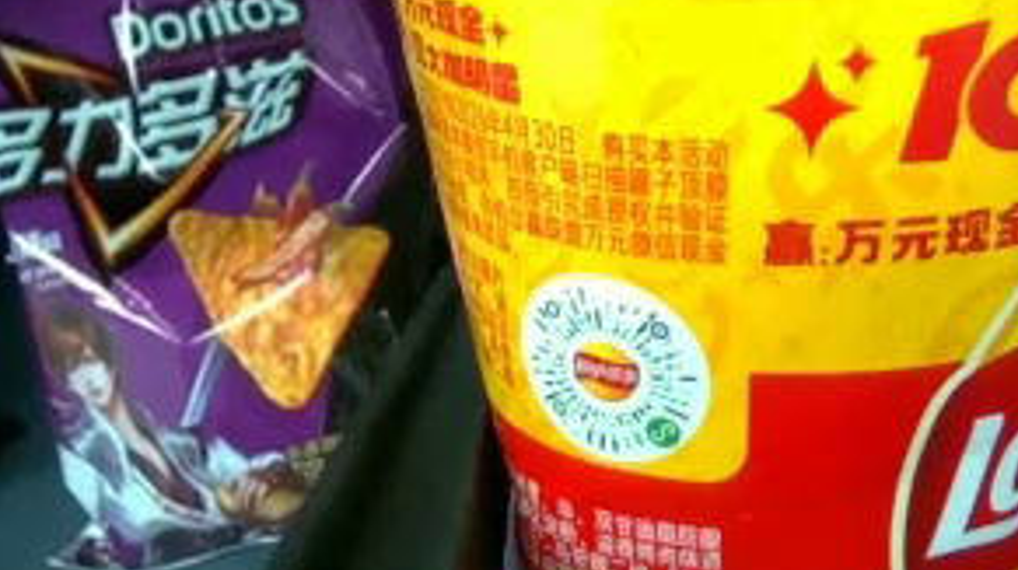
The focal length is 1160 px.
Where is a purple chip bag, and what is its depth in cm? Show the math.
Pixel: (173, 71)
Edges: (20, 274), (378, 191)
Size in pixels = sqrt((378 - 20)^2 + (274 - 191)^2) = 367 px
Real size: about 12.8 cm
Distance from the camera = focal length * real size / size in pixels = 1160 * 12.8 / 367 = 40.5 cm
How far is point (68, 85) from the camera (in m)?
0.402
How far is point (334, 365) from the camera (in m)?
0.383
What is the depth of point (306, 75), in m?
0.399
